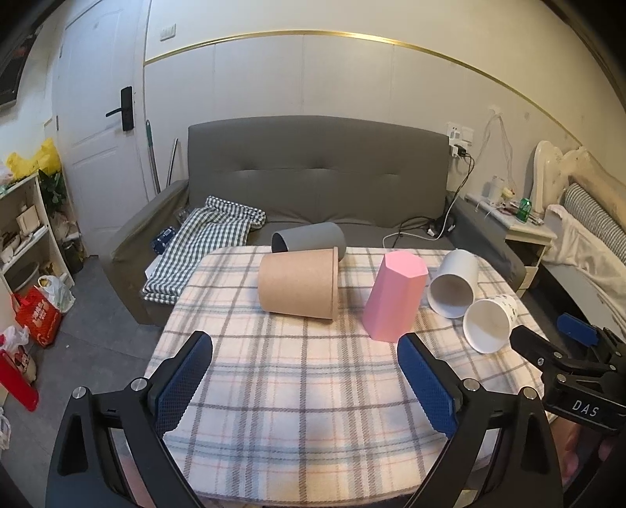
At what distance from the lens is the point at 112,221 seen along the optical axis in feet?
3.888

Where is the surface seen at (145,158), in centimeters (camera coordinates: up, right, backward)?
(58.0, -83.8, -97.2)

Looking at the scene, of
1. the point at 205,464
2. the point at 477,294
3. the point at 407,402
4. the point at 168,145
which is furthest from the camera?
the point at 168,145

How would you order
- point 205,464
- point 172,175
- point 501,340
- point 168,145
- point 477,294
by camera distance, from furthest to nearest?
point 172,175, point 168,145, point 477,294, point 501,340, point 205,464

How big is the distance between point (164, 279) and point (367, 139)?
894mm

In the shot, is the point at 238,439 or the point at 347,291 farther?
the point at 347,291

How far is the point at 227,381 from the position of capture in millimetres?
219

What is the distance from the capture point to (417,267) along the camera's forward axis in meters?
0.233

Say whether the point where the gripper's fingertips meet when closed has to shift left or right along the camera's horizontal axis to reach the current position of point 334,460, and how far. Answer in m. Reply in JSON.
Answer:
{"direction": "right", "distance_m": 0.026}

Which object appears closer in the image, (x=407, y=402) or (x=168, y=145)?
(x=407, y=402)

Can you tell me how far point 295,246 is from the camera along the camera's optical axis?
32.6 cm

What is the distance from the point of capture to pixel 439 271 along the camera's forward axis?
11.67 inches

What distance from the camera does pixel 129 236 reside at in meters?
0.634

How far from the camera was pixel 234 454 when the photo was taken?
0.514ft

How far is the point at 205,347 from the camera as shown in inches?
3.94

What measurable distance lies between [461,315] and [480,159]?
3.830ft

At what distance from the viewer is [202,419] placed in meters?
0.180

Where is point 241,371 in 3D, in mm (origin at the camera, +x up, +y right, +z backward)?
(-109, -66, -232)

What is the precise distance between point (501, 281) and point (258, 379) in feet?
1.551

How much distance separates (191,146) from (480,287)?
1.117 m

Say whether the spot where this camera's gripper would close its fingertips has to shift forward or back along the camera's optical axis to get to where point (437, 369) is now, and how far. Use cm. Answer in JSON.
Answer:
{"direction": "back", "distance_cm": 5.6}

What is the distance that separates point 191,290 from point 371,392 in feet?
0.927

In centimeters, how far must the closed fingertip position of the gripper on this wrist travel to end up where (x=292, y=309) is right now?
14.3

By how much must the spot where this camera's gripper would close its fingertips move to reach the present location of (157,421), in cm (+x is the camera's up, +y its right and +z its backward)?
(-1.4, -4.6, 7.6)

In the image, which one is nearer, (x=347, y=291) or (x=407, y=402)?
(x=407, y=402)

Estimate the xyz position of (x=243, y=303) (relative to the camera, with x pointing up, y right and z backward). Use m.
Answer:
(-0.048, -0.083, -0.318)

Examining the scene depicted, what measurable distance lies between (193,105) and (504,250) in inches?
55.00
